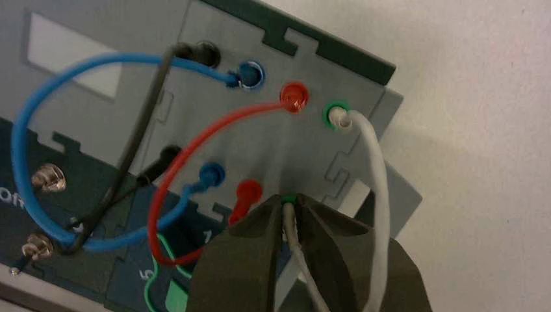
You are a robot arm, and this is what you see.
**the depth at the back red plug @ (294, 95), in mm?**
It's about 133 mm away.

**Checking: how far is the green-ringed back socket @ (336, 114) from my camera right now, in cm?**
Looks like 13.1 cm.

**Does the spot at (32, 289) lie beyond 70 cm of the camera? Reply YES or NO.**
NO.

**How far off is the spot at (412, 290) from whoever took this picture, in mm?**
Estimated at 69 mm.

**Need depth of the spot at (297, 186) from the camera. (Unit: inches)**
I'd say 5.9 in.

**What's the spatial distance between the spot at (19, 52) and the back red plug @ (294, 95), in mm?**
It's about 144 mm.

